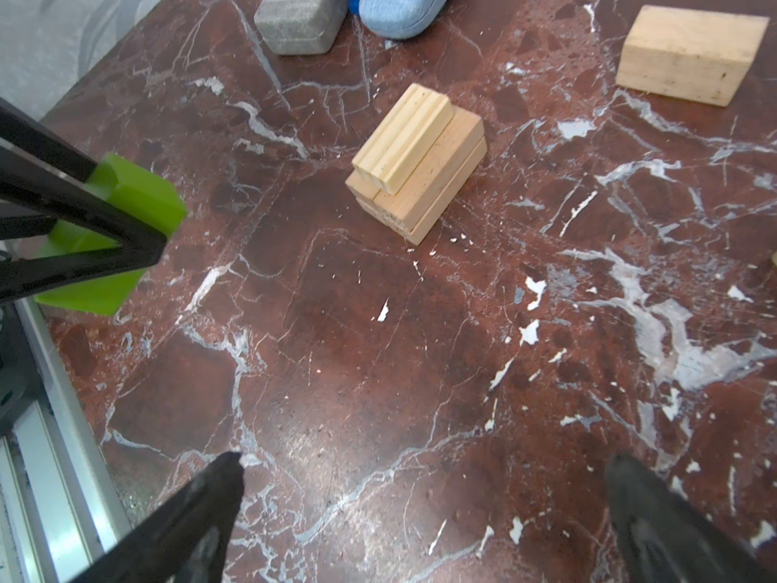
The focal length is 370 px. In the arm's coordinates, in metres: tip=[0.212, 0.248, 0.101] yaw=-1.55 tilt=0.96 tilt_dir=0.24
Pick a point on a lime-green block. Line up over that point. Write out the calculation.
Lime-green block: at (125, 184)
Going straight down, the gripper lands at: (474, 461)
Gap right in the image ≈ -0.123 m
Gap up in the image ≈ 0.101 m
Image right, in the arm's axes = (cos(yaw), sin(yaw)) = (cos(-1.55), sin(-1.55)) = (0.021, -1.000)
Image up, in the arm's axes = (-sin(yaw), cos(yaw)) = (1.000, 0.021)
Move = gap right × image right + gap up × image up = -0.123 × (0.021, -1.000) + 0.101 × (1.000, 0.021) = (0.098, 0.125) m
Target = tip + move = (0.212, 0.248) + (0.098, 0.125) = (0.310, 0.373) m
Length of the move = √(0.098² + 0.125²) = 0.159 m
Lined up before moving (within 0.02 m)? 0.159 ≥ 0.02, so no
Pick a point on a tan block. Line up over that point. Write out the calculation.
Tan block: at (688, 51)
Going straight down, the gripper lands at: (474, 461)
Gap right in the image ≈ 0.132 m
Gap up in the image ≈ 0.179 m
Image right, in the arm's axes = (cos(yaw), sin(yaw)) = (cos(-1.55), sin(-1.55)) = (0.021, -1.000)
Image up, in the arm's axes = (-sin(yaw), cos(yaw)) = (1.000, 0.021)
Move = gap right × image right + gap up × image up = 0.132 × (0.021, -1.000) + 0.179 × (1.000, 0.021) = (0.182, -0.128) m
Target = tip + move = (0.212, 0.248) + (0.182, -0.128) = (0.394, 0.120) m
Length of the move = √(0.182² + (-0.128)²) = 0.223 m
Lined up before moving (within 0.02 m)? 0.223 ≥ 0.02, so no
